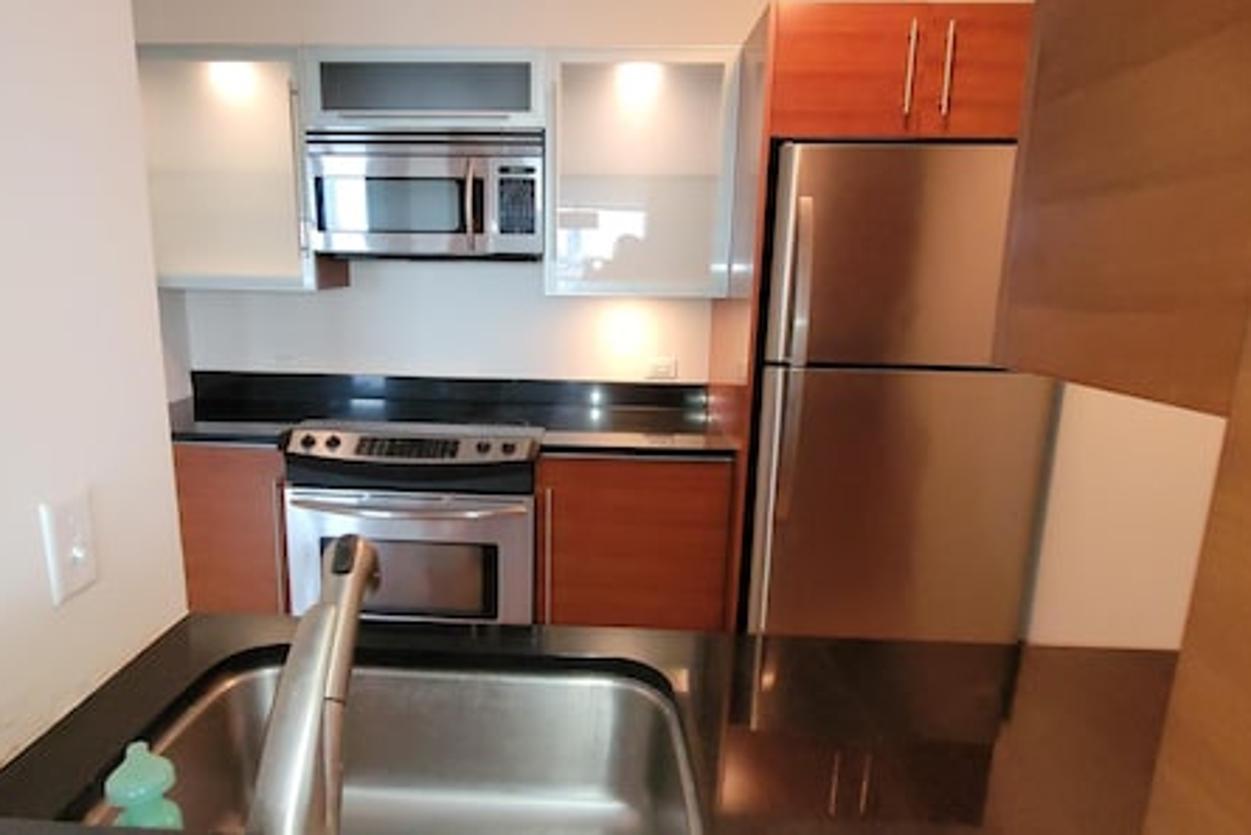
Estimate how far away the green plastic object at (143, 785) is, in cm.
63.7
